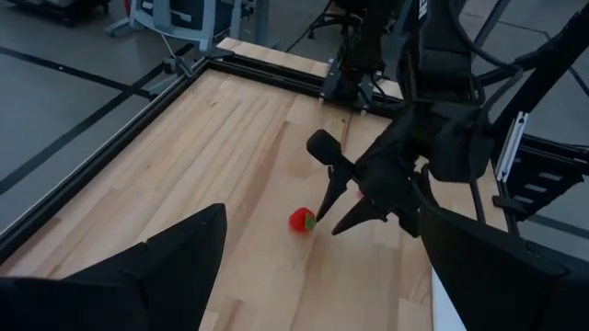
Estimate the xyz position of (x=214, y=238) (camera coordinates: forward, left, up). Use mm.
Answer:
(94, 26, -22)

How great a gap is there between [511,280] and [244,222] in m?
0.441

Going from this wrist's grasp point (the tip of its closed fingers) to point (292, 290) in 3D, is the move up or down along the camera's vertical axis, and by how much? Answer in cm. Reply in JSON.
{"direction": "down", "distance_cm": 15.4}

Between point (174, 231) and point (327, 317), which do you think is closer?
point (174, 231)

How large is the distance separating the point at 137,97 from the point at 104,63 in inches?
21.13

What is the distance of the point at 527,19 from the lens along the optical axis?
3.818 meters

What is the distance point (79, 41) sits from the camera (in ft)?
7.910

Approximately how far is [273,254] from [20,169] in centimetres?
172.7

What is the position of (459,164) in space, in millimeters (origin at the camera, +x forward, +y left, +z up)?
(299, -165, 4)

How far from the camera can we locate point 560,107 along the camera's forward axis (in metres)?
2.717

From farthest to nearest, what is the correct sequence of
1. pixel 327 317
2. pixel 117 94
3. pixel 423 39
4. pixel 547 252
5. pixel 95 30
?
pixel 95 30 > pixel 117 94 > pixel 327 317 > pixel 423 39 > pixel 547 252

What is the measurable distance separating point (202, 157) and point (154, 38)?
8.482ft

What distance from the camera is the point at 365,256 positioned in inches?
18.60

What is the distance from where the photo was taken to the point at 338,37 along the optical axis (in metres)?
3.014

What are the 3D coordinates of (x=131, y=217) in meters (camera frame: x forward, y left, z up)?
(0.459, 0.257, -0.077)

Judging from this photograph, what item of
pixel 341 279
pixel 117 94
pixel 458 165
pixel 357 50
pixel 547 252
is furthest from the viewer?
pixel 117 94

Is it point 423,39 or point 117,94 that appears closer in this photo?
point 423,39

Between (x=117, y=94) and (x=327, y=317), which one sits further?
(x=117, y=94)

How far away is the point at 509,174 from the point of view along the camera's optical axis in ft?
2.379

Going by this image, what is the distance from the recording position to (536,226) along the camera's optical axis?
5.627ft

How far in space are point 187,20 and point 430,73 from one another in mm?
1630

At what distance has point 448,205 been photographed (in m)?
0.577

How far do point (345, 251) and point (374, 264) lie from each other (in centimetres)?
4.8

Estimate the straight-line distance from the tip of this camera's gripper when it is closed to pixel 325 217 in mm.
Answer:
411

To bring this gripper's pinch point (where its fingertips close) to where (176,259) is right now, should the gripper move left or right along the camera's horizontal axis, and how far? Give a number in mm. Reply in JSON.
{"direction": "left", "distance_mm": 39}

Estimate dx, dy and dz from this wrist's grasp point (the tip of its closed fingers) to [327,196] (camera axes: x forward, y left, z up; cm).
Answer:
(29.1, -3.1, -1.9)

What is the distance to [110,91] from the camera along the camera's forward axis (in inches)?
80.16
